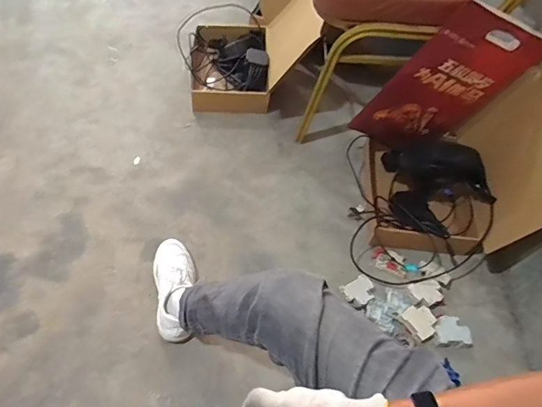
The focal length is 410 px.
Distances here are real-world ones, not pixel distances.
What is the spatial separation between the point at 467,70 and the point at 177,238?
2.665ft

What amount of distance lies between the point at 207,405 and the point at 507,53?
1034 mm

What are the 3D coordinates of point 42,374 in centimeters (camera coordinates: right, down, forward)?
(-52.2, 39.1, 85.5)

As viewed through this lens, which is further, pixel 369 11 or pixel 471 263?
pixel 471 263

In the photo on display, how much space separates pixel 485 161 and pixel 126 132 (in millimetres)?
1011

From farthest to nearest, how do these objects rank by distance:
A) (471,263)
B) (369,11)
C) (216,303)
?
1. (471,263)
2. (369,11)
3. (216,303)

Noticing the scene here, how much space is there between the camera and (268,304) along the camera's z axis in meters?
0.641

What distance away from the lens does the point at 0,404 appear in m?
0.789

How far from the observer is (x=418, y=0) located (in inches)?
41.02

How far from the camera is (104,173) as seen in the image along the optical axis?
120.3 cm

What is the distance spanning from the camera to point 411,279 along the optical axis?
1.114 meters

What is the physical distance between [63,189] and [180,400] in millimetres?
681

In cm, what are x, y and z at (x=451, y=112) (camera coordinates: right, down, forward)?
(46.3, -23.4, 119.4)

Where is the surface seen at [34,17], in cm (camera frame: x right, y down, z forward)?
(-90.5, -70.7, 151.6)

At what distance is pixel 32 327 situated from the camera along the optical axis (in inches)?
36.20

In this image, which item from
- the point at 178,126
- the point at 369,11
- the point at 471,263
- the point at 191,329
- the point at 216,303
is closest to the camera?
the point at 216,303

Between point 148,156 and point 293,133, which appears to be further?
point 293,133

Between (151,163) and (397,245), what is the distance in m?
0.739

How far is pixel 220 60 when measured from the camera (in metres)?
1.422

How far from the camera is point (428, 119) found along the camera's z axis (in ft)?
3.997

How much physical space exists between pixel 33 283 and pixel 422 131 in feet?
3.705

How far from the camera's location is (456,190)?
1227 millimetres

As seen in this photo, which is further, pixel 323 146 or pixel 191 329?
pixel 323 146
